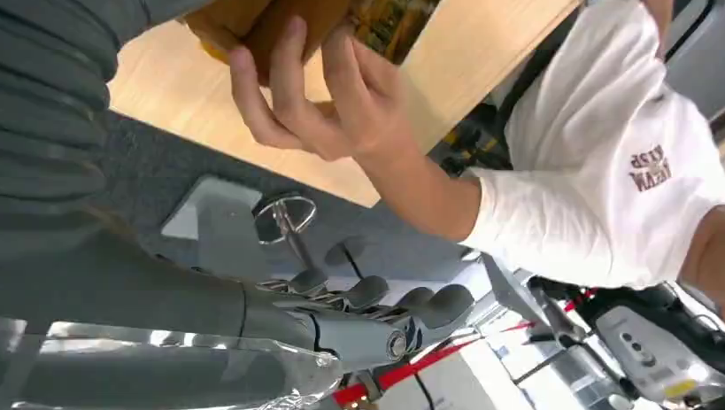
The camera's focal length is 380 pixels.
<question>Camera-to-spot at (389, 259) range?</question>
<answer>Approximately 9.5 ft.</answer>
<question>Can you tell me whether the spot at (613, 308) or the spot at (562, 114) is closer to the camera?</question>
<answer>The spot at (562, 114), by the look of it.</answer>
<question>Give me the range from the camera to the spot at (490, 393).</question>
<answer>Estimated at 14.3 ft.</answer>
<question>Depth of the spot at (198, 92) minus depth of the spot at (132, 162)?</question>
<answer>About -2.7 ft.</answer>
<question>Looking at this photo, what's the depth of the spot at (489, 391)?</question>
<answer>Approximately 14.4 ft.</answer>
